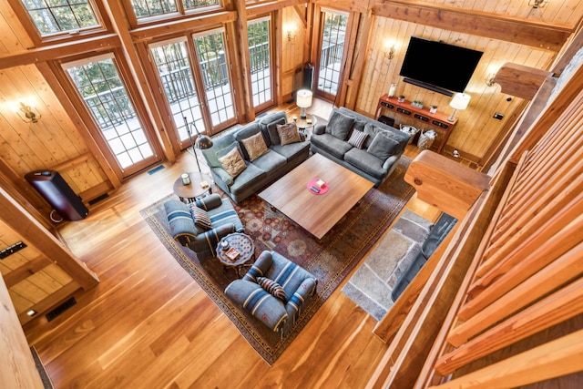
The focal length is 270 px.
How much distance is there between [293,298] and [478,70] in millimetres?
4896

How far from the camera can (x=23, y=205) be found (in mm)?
3486

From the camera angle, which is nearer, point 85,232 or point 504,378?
point 504,378

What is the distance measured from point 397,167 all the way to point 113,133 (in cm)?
512

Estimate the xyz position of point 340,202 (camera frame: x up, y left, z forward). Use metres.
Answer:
(-0.12, -0.73, 4.00)

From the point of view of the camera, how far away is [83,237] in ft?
12.9

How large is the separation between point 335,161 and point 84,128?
4067 millimetres

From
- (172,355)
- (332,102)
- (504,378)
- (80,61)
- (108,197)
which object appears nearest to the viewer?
(504,378)

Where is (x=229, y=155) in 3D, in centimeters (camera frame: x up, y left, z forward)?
(63, 101, 433)

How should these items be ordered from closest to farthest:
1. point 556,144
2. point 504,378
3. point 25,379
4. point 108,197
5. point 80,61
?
1. point 504,378
2. point 556,144
3. point 25,379
4. point 80,61
5. point 108,197

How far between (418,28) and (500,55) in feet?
4.69

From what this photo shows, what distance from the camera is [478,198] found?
1254mm

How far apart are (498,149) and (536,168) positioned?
8.27 feet

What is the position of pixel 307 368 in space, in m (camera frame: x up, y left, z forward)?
(-1.87, -0.17, 2.87)

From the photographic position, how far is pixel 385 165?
180 inches

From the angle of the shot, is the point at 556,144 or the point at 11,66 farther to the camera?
the point at 11,66

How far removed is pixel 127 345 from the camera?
298cm

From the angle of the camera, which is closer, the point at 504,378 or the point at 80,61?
the point at 504,378

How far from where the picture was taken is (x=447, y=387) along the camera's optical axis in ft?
1.93

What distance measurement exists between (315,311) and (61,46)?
4.51m

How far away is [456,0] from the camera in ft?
14.3

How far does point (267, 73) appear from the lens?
6277 millimetres

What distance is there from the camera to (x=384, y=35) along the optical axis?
5.30 meters
